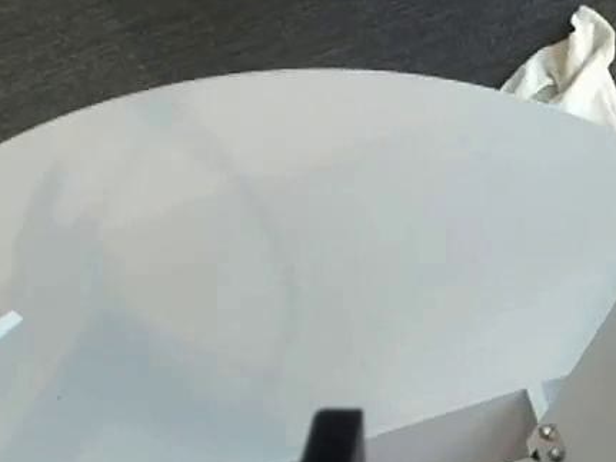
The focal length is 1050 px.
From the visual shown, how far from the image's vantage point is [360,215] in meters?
0.712

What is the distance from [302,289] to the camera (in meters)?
0.722

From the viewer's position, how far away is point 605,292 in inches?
28.37

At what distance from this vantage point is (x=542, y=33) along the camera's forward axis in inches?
56.00

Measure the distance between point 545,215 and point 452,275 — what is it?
7.7 centimetres

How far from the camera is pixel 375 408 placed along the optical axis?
73.4 centimetres

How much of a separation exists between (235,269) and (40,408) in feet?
0.569

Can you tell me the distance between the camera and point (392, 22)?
142.3cm

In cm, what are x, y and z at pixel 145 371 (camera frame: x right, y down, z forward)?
(-11.1, 9.8, 74.5)

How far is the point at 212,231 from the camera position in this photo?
71.8 cm

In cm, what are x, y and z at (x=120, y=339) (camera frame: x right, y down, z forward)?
(-12.7, 7.6, 74.2)

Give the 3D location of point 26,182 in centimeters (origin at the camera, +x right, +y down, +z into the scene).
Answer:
(-18.1, -3.0, 72.3)

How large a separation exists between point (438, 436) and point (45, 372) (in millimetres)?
279

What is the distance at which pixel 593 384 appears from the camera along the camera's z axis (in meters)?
0.547

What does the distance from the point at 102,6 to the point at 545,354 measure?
0.913 m

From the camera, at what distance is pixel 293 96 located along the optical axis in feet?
2.284

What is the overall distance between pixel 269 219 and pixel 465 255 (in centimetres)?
13.5
